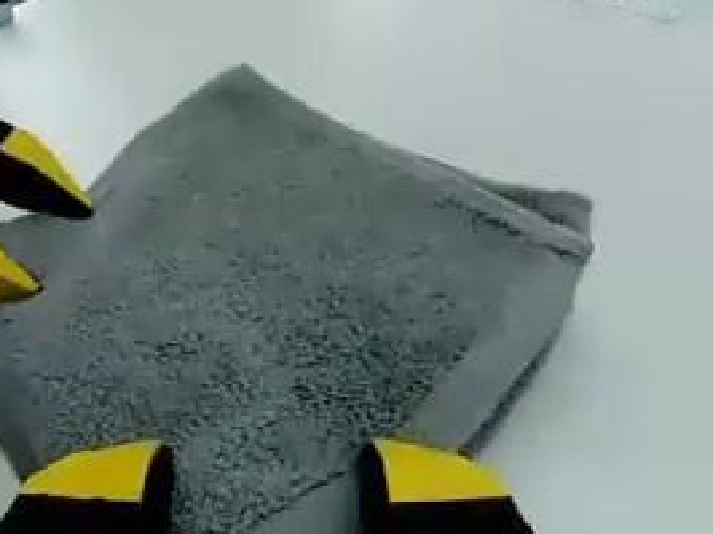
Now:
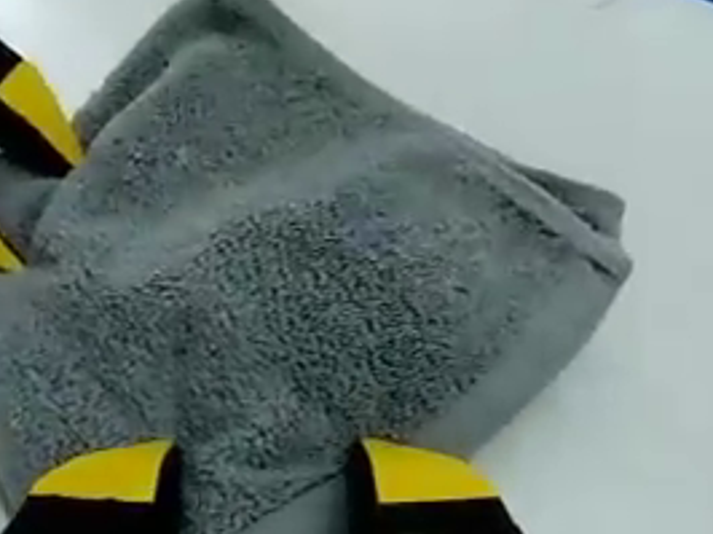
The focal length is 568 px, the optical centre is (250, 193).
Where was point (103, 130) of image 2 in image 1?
moved
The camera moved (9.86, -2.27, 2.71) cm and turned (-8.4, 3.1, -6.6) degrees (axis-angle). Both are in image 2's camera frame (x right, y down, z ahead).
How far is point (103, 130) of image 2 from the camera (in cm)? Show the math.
In image 1: it moved, so can't triangulate
Estimated depth ≈ 18.8 cm
